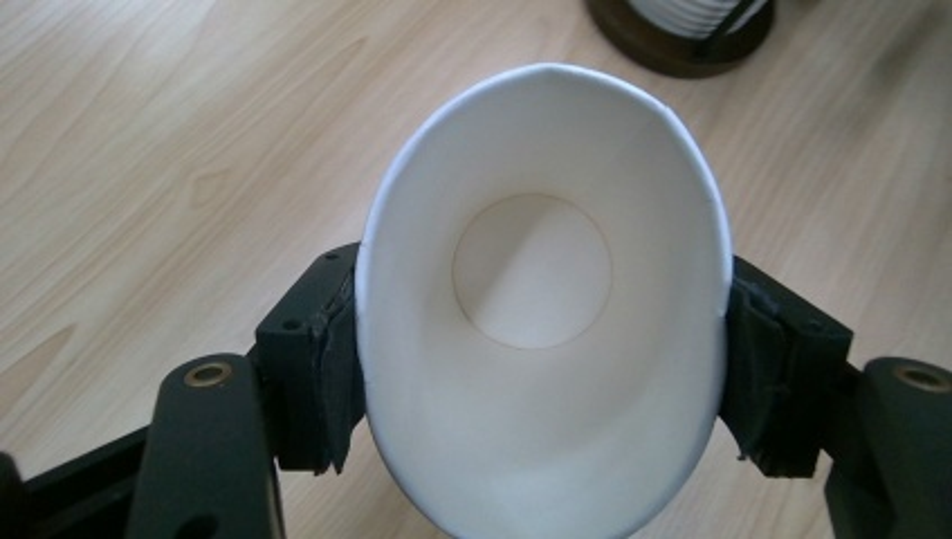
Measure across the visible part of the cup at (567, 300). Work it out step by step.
Actual size ≈ 6.3 cm
Opposite edges: (358, 300), (724, 300)
Size in pixels = 724 - 358 = 366 px
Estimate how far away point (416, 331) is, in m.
0.109
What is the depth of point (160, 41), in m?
0.223
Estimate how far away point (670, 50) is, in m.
0.246
